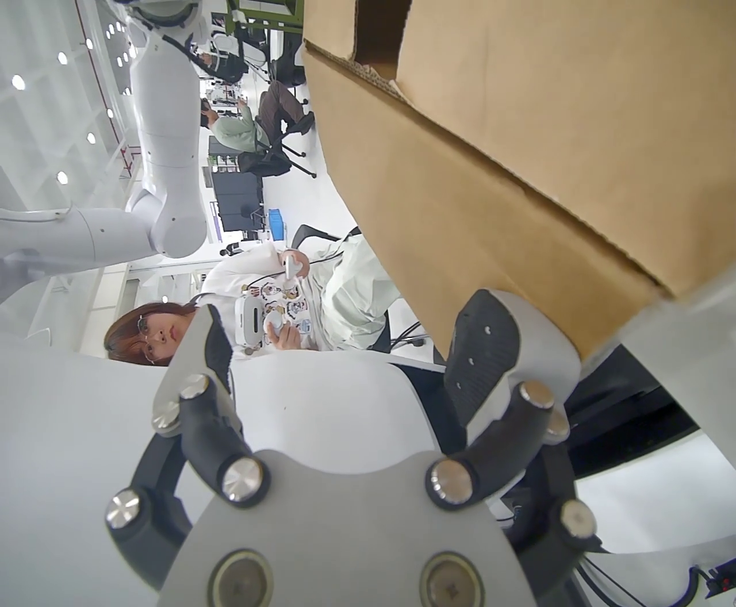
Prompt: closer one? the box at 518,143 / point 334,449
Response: the box at 518,143

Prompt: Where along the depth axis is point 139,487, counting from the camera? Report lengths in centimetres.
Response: 6.3cm

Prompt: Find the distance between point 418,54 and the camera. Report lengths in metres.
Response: 0.095m

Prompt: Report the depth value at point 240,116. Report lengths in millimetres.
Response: 2484mm

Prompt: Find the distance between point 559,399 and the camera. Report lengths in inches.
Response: 3.0in

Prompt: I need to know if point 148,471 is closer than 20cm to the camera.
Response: yep

